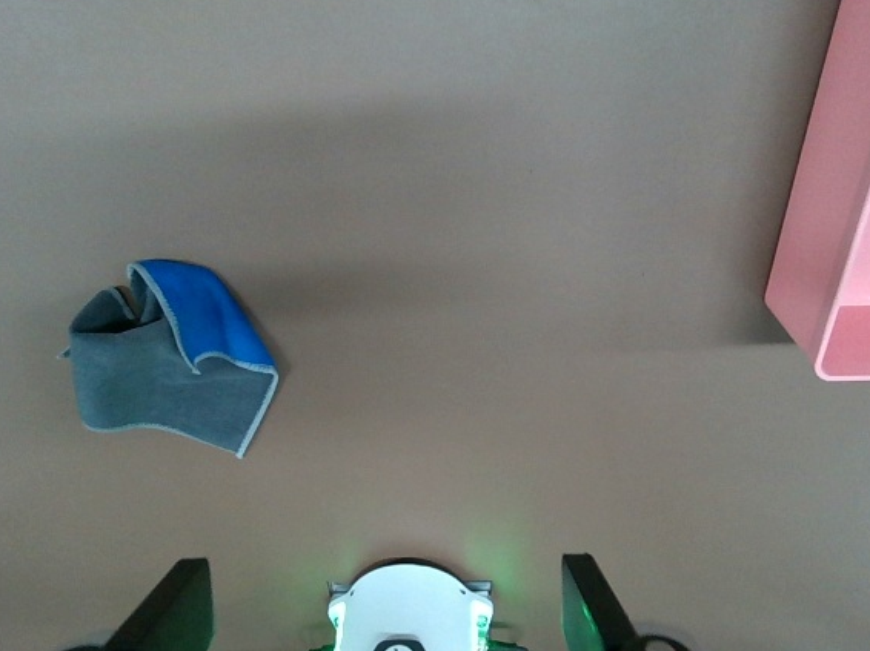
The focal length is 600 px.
the cloth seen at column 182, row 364 left/right of gripper = left
the pink bin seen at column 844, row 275 from gripper fingertips = 36.6 centimeters
the cloth depth from viewpoint = 51.4 centimeters
